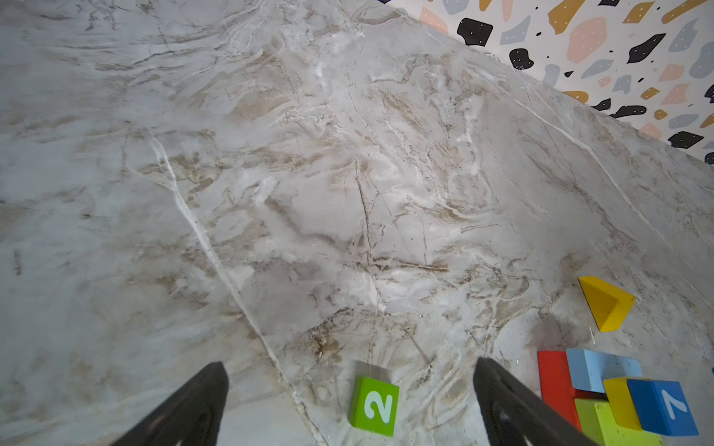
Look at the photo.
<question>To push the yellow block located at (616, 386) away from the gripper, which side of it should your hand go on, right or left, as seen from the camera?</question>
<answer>left</answer>
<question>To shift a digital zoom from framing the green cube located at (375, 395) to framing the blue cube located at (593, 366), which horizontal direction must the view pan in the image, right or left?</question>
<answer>right</answer>
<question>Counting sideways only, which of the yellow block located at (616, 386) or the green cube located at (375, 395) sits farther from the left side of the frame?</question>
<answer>the yellow block</answer>
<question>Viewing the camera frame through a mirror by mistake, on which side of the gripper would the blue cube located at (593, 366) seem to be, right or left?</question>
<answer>left</answer>
